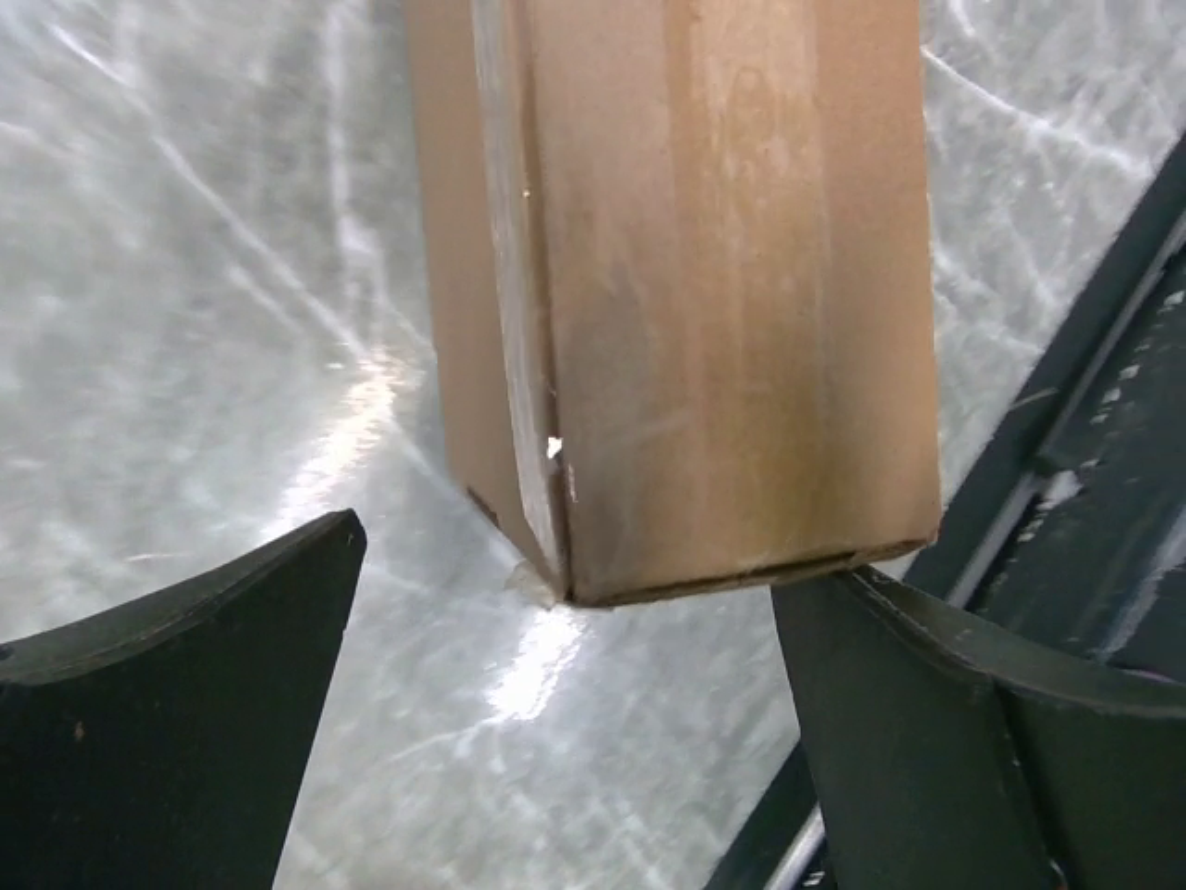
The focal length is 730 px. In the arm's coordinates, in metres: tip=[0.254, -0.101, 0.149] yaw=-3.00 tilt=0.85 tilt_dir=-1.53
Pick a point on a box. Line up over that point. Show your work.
Box: pixel (677, 232)
Spot straight below the gripper: (561, 535)
Offset right in the image: about 0.012 m
Offset up in the image: about 0.050 m
Image right, in the arm's axes = (cos(yaw), sin(yaw)) = (cos(-3.00), sin(-3.00)) = (-0.990, -0.141)
Image up, in the arm's axes = (-sin(yaw), cos(yaw)) = (0.141, -0.990)
Move = offset right * image right + offset up * image up = 0.012 * (-0.990, -0.141) + 0.050 * (0.141, -0.990) = (-0.005, -0.051) m
New position = tip + move = (0.254, -0.101) + (-0.005, -0.051) = (0.249, -0.152) m
Distance to move = sqrt((-0.005)^2 + (-0.051)^2) = 0.051 m
Lined up before the move (within 0.02 m)? 0.051 >= 0.02, so no
